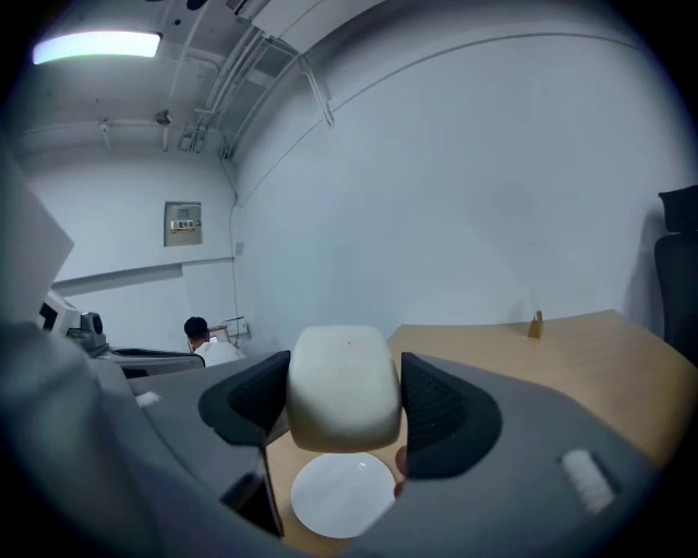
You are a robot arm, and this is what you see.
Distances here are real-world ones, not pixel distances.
<question>Please give distance of the spot at pixel [377, 319] from the spot at pixel [250, 211]. A rough figure will do. Reply in plain English.</question>
<answer>Close to 1.6 meters.</answer>
<question>How far back from the lens is the spot at pixel [250, 211]? A rough figure will do. Reply in plain English.</question>
<answer>About 1.5 meters from the camera.</answer>
<question>What's the camera's distance to the spot at pixel [256, 226]? A rough figure will do. Reply in plain English.</question>
<answer>It's about 1.4 meters away.</answer>
<question>which one is more distant the spot at pixel [325, 210] or the spot at pixel [239, 275]
Reply in plain English.</question>
<answer>It's the spot at pixel [239, 275].</answer>
<question>Camera distance of the spot at pixel [409, 305]? A rough figure will do. Reply in plain English.</question>
<answer>Maybe 0.7 meters.</answer>
<question>From the viewpoint of this shot, is the spot at pixel [377, 319] under 1.9 meters away?</question>
<answer>Yes.</answer>
<question>At what distance from the camera does the spot at pixel [212, 204] appear? A rough figure will do. Reply in plain English.</question>
<answer>About 1.5 meters.</answer>
